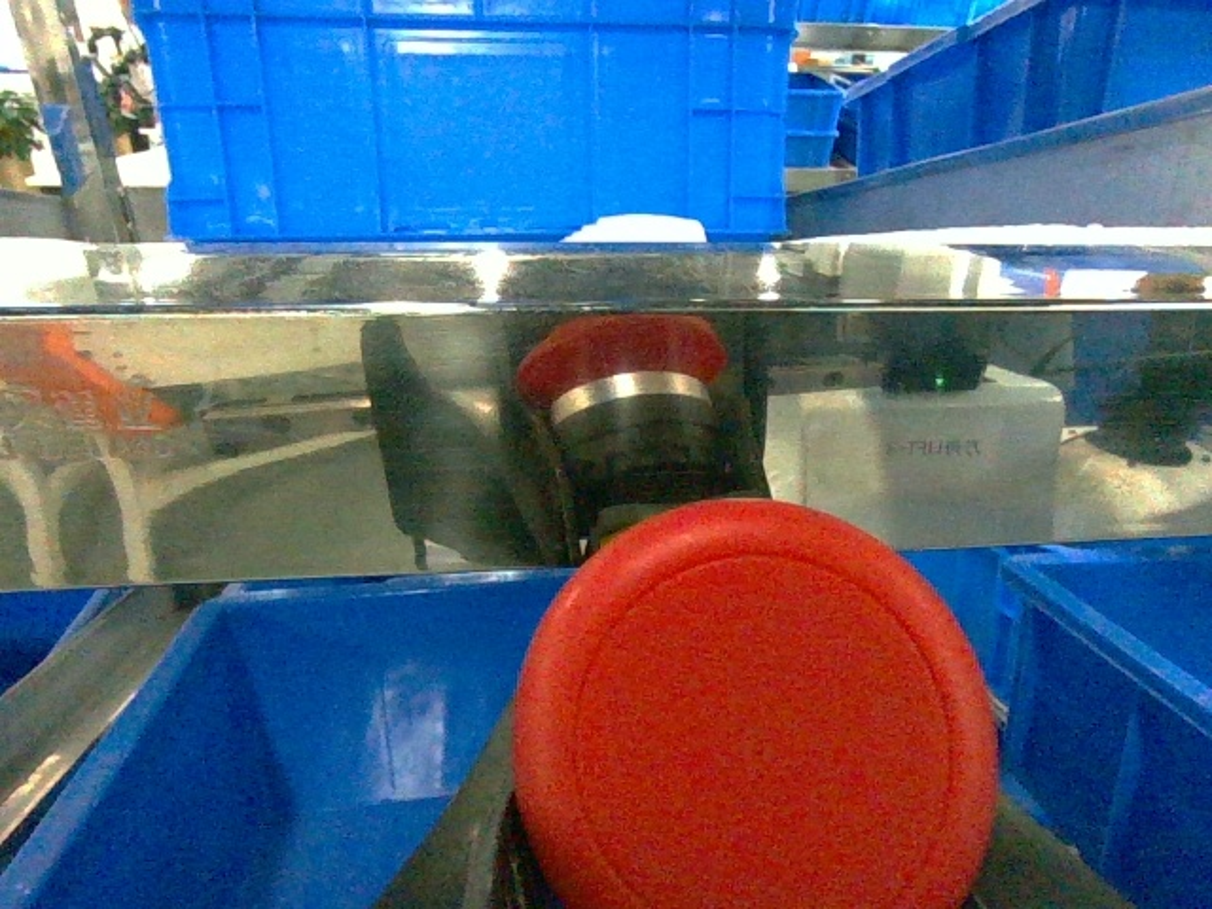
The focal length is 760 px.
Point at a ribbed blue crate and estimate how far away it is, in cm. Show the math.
Position in the image: (392, 122)
Opposite edges: (163, 121), (781, 121)
Span in pixels = 781 − 163 = 618 px
Actual span ≈ 39.4 cm
Depth = focal length × actual span ÷ span in pixels = 760 × 39.4 ÷ 618 = 48.5 cm
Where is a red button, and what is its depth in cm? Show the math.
Position in the image: (754, 718)
Opposite edges: (517, 704), (989, 704)
Span in pixels = 989 − 517 = 472 px
Actual span ≈ 4.0 cm
Depth = focal length × actual span ÷ span in pixels = 760 × 4.0 ÷ 472 = 6.4 cm
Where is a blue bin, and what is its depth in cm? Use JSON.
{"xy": [1108, 733], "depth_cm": 48.5}
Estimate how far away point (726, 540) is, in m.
0.063
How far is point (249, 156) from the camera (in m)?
0.474
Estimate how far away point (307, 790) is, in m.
0.549
